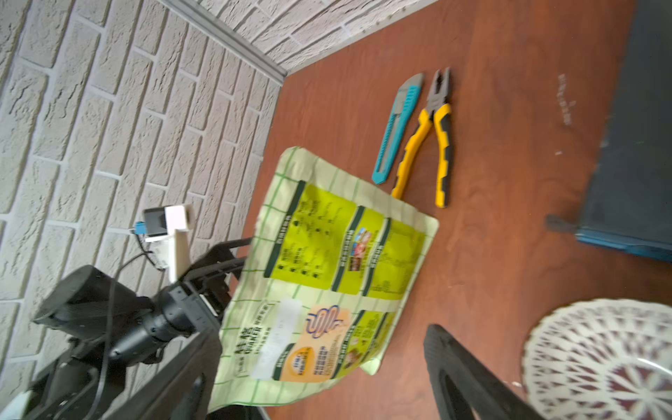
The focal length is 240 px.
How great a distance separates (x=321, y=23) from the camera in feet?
1.652

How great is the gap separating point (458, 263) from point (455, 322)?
0.195 ft

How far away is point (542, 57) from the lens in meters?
0.253

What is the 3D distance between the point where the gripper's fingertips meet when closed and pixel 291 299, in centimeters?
11.1

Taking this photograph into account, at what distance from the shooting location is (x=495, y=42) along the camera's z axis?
293 mm

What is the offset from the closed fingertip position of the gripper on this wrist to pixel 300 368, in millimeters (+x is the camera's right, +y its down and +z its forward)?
(-22, 92, 127)

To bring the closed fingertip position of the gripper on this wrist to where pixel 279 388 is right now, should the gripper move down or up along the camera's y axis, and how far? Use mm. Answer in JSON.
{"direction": "down", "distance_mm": 107}

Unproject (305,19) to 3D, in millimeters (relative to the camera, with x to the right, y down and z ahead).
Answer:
(-40, -375, 508)

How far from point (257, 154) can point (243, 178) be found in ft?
0.282

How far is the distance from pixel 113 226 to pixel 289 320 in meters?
0.581

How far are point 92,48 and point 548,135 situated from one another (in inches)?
31.55

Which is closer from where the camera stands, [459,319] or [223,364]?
[223,364]

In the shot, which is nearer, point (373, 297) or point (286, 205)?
point (286, 205)

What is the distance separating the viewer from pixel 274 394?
0.715 ft

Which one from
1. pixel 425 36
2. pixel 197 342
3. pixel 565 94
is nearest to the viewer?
pixel 197 342

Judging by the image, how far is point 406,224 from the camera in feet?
0.843

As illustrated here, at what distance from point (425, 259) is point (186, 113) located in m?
0.656

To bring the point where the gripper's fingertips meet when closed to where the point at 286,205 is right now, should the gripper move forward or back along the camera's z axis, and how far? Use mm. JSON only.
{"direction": "forward", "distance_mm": 85}

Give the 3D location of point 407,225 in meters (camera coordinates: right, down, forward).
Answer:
(0.091, 0.020, 0.258)

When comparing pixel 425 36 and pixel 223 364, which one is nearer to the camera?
pixel 223 364

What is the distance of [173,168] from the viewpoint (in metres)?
0.616

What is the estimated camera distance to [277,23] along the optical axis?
1.788ft

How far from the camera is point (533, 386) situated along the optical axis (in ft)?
0.576

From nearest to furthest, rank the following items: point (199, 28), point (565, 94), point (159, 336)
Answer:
point (565, 94) → point (159, 336) → point (199, 28)

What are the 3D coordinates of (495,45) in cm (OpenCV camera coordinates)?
(21.4, -18.6, 29.2)

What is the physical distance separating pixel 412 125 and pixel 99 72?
65.7 cm

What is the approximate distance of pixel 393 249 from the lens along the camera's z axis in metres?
0.249
